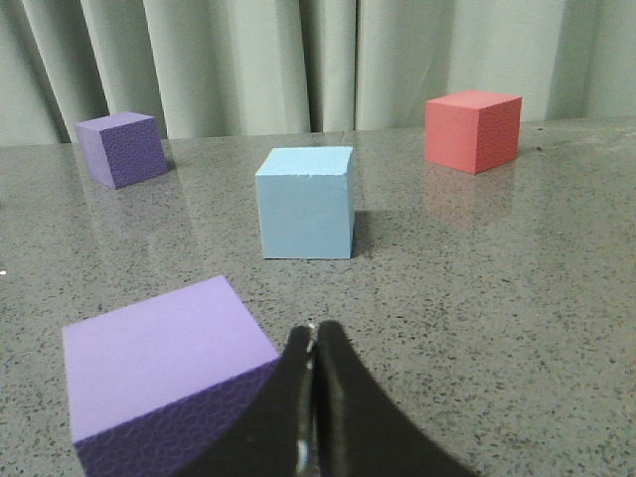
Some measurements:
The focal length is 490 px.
<question>To center the purple cube at (164, 362) on the gripper's axis, what sideways and vertical motion is required, in millimeters?</question>
<answer>left by 51, down by 25</answer>
<question>Quick check: fingertips to the purple cube at (164, 362), along the approach axis, how far, in millimeters?</question>
<answer>34</answer>
